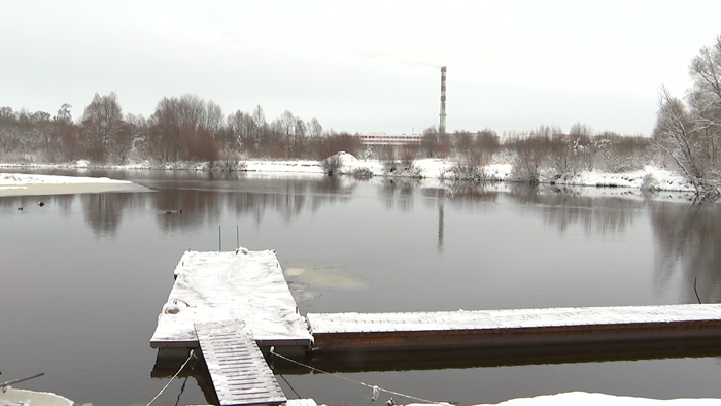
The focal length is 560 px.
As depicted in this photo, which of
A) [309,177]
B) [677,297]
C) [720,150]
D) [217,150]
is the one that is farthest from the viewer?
[217,150]

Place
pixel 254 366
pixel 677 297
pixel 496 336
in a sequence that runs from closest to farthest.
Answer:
1. pixel 254 366
2. pixel 496 336
3. pixel 677 297

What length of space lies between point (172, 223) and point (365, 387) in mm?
16664

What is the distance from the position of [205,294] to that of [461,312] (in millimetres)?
5066

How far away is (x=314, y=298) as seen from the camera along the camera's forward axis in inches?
483

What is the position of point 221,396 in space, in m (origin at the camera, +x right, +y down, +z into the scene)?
(-1.72, 2.40, 6.98)

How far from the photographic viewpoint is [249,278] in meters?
12.6

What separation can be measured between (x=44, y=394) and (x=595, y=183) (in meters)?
51.6

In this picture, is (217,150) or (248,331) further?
(217,150)

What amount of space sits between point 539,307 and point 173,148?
71.8 metres

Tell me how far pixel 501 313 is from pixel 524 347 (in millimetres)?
856

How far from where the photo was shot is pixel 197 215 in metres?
25.2

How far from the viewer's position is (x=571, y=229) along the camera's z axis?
78.0 feet

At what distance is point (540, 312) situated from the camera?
1076 cm

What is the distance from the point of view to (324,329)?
9352 millimetres

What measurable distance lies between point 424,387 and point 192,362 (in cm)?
357

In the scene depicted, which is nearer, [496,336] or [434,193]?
[496,336]

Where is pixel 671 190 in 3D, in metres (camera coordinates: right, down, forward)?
(25.38, -1.05, 45.94)

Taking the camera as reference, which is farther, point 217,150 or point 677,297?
point 217,150

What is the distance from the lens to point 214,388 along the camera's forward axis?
24.3 ft

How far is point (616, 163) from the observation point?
53.6 metres

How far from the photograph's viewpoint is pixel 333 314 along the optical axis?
33.6ft

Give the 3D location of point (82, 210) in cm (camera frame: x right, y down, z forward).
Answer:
(-1287, 36, 2606)
